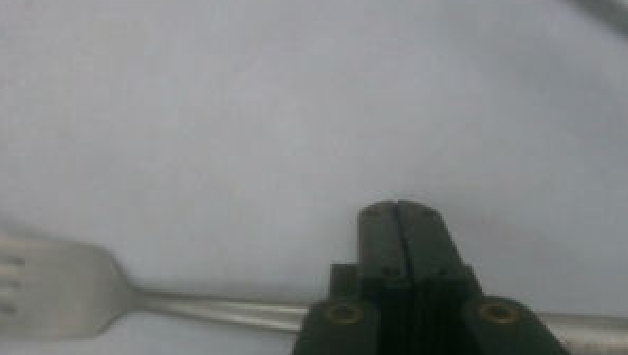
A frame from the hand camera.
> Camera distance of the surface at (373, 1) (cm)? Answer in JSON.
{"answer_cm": 12.2}
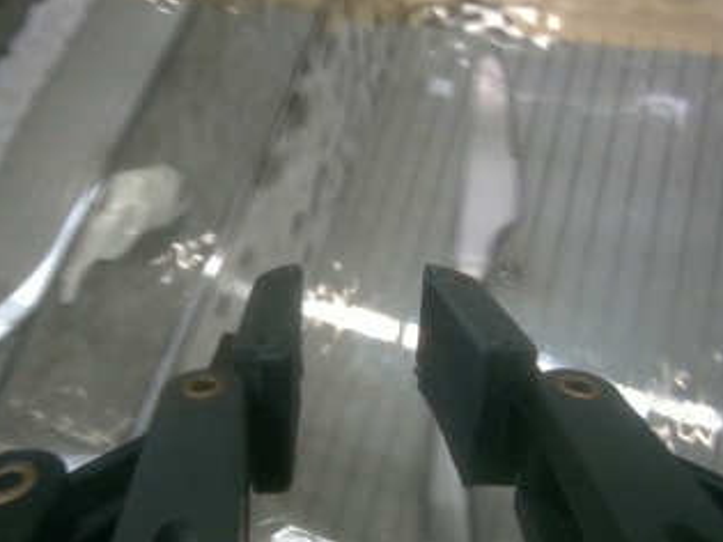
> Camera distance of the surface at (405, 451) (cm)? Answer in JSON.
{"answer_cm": 18.1}
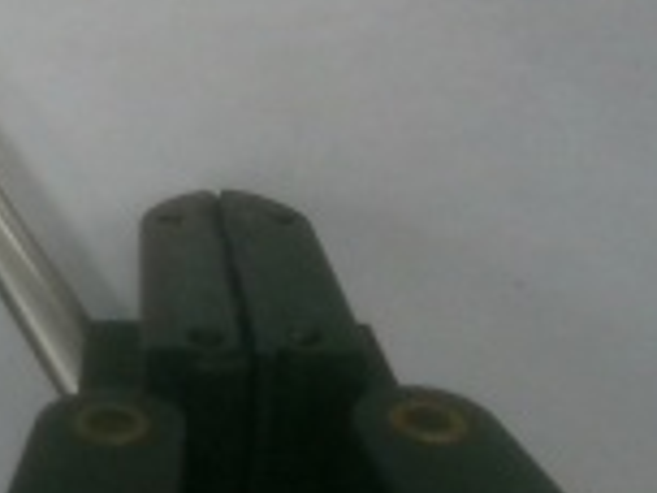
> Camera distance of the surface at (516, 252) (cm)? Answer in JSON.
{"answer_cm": 11.9}
